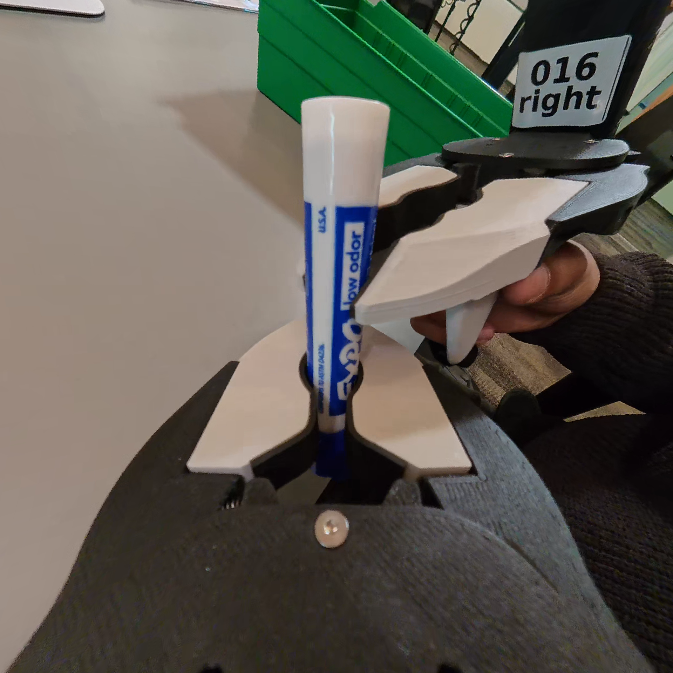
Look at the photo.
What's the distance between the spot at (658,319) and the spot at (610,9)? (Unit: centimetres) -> 19.4 centimetres
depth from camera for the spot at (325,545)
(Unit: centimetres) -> 5.1 centimetres
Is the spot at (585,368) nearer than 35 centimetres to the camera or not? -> Yep
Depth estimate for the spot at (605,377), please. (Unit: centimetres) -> 23.9 centimetres
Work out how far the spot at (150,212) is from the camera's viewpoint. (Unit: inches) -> 8.1 inches
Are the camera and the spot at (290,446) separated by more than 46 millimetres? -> Yep
